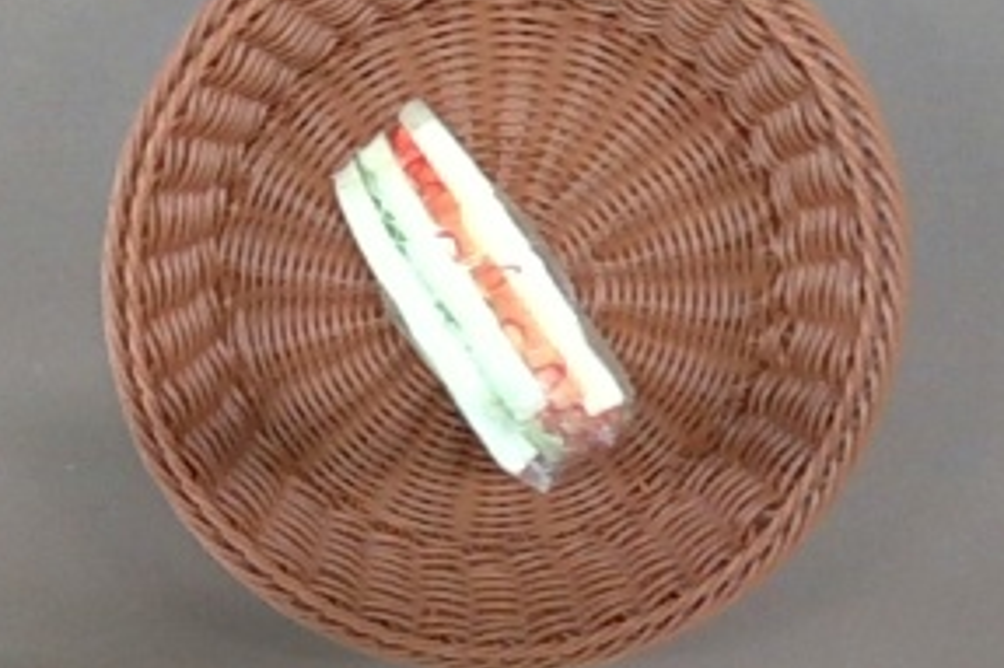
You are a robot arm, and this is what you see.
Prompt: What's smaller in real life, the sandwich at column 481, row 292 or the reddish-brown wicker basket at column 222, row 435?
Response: The sandwich

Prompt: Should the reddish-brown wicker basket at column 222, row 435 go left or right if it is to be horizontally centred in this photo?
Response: Right

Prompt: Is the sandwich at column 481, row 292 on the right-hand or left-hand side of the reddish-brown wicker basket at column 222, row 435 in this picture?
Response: Right

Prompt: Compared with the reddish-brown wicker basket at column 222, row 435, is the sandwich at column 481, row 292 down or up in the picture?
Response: Up

